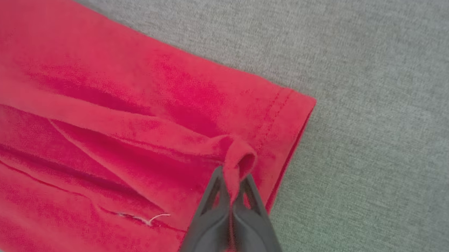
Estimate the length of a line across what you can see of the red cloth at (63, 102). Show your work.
Actual size ≈ 15.4 cm
Endpoints: (1, 249), (101, 15)
Size in the image = sqrt((101 - 1)^2 + (249 - 15)^2) = 254 px
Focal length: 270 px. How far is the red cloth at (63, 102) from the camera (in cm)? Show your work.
Depth = focal length * actual size / size in the image = 270 * 15.4 / 254 = 16.4 cm
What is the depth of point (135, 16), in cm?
16.2
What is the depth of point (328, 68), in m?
0.140
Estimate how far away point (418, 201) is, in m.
0.128
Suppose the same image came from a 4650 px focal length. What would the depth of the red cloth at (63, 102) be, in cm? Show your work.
Depth = focal length * actual size / size in the image = 4650 * 15.4 / 254 = 281.9 cm
